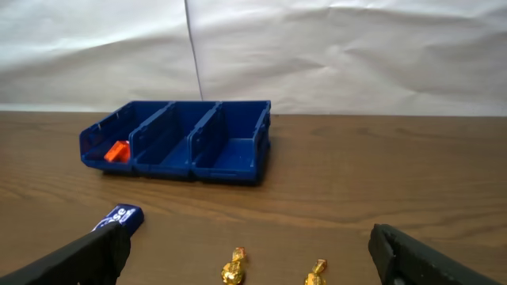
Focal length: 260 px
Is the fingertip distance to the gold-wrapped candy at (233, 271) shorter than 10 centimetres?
no
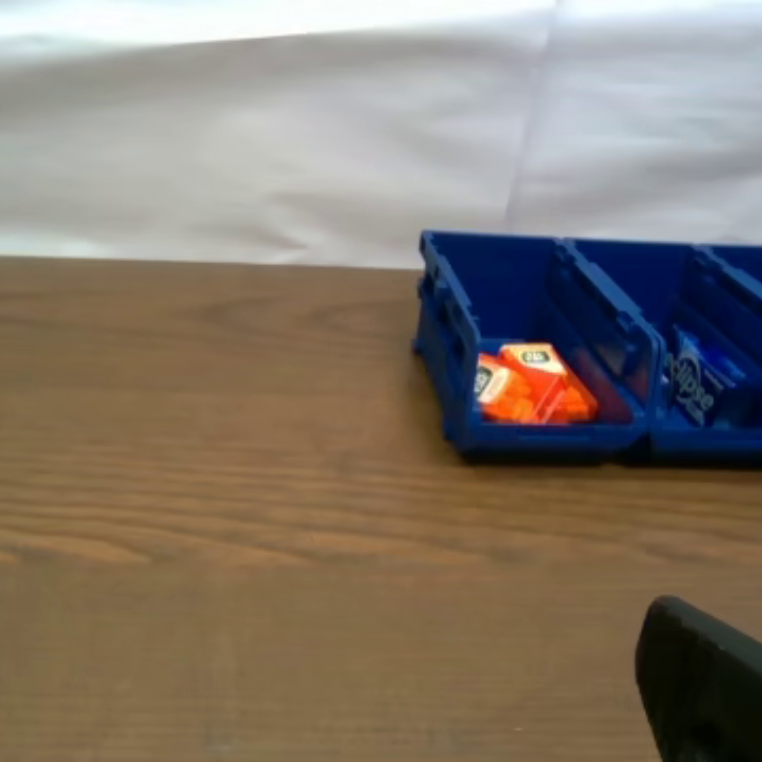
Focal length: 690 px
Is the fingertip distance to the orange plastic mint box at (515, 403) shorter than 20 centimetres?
no
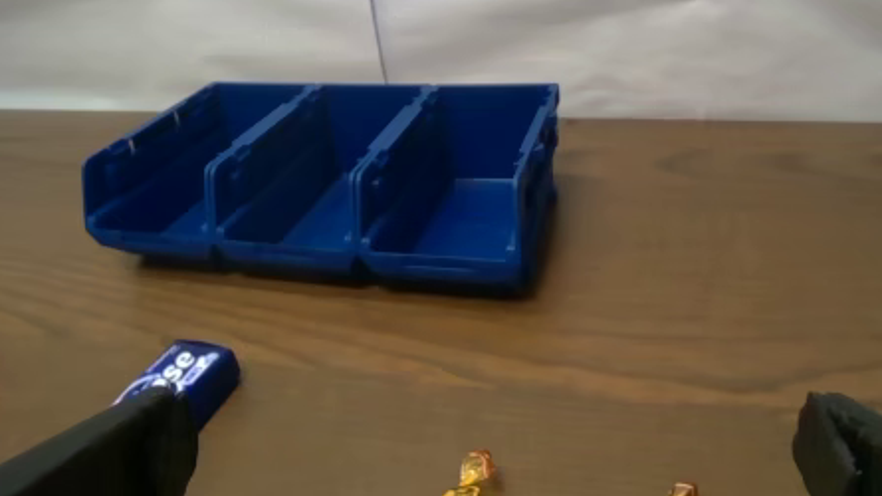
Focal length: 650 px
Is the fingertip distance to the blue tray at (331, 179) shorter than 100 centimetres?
yes
